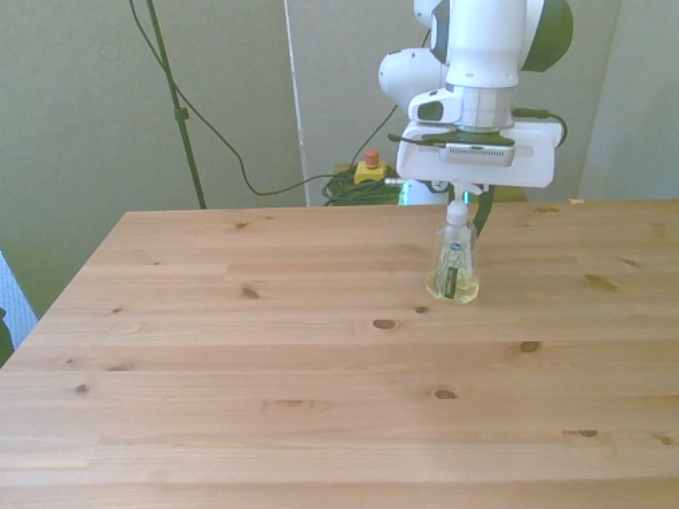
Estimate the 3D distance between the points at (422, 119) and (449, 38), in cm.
9.7
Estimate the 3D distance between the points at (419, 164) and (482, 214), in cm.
11.0
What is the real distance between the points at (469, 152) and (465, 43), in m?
0.133
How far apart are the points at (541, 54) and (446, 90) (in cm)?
14.1
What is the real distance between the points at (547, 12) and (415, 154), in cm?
23.5
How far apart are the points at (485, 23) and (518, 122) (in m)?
0.132
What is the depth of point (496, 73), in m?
0.595
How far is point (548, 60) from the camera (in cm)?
67.2
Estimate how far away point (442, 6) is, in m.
0.647
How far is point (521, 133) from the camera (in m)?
0.638
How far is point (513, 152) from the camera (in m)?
0.652
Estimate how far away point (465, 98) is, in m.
0.611
